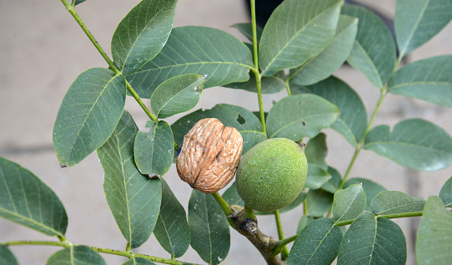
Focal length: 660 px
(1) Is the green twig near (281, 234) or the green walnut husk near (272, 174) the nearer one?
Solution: The nearer one is the green walnut husk.
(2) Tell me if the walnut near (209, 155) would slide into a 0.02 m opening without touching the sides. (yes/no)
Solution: no
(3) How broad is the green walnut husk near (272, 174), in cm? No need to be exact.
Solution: 4 cm, roughly.
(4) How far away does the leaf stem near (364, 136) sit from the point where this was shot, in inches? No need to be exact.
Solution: About 18 in from the camera.
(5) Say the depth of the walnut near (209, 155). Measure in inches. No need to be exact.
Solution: The camera is 14 in from the walnut near (209, 155).
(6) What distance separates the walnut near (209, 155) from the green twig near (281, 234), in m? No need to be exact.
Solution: approx 0.09 m
